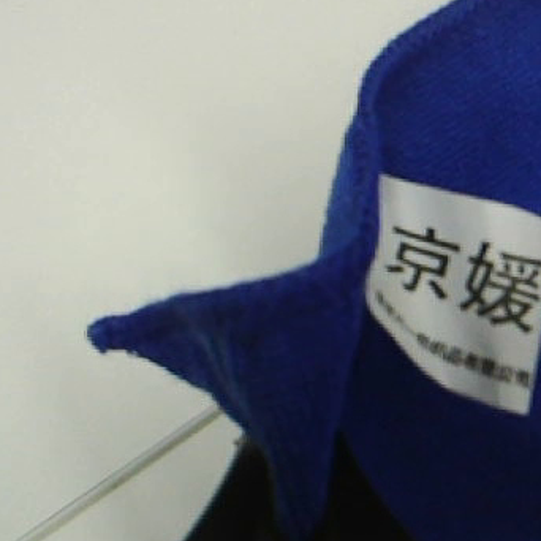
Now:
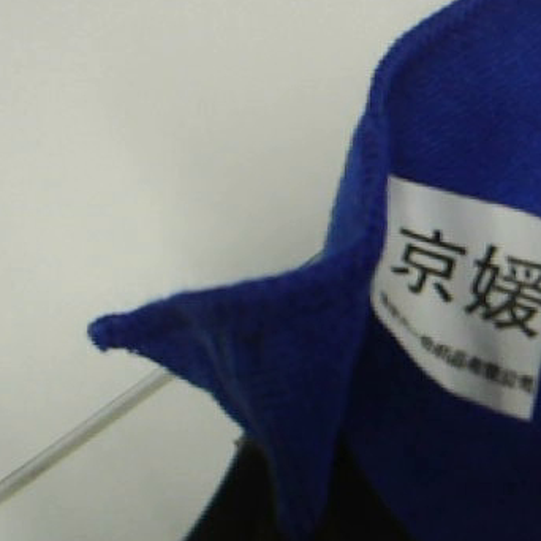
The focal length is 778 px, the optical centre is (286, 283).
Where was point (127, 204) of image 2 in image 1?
[188, 261]
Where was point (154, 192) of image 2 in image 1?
[210, 251]
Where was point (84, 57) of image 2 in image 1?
[148, 130]
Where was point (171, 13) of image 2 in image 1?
[223, 96]
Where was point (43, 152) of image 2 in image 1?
[115, 211]
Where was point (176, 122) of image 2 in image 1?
[228, 192]
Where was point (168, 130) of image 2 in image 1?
[222, 199]
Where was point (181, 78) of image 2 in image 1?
[232, 154]
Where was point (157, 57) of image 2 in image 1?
[211, 134]
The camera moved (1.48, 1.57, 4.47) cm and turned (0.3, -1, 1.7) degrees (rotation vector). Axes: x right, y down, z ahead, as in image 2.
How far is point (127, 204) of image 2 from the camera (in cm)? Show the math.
Same point in image 1: (188, 261)
Lens distortion: small
Corrected for the turn = (188, 261) rotated by (-0.3, 1, -1.7) degrees = (201, 268)
Shift in x = 201 - 127 = 74 px
Pixels from centre = 201 - 286 = -85 px
Depth = (focal length * move right - pixels from centre * move ahead) / shift = (778 * 1.48 - (-85) * 4.47) / 74 = (1151.44 - (-379.95)) / 74 = 1531.39 / 74 = 20.7 cm
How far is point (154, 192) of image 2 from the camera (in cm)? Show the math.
Same point in image 1: (210, 251)
Lens distortion: small
Corrected for the turn = (210, 251) rotated by (-0.3, 1, -1.7) degrees = (223, 257)
Shift in x = 223 - 154 = 69 px
Pixels from centre = 223 - 286 = -63 px
Depth = (focal length * move right - pixels from centre * move ahead) / shift = (778 * 1.48 - (-63) * 4.47) / 69 = (1151.44 - (-281.61)) / 69 = 1433.05 / 69 = 20.8 cm
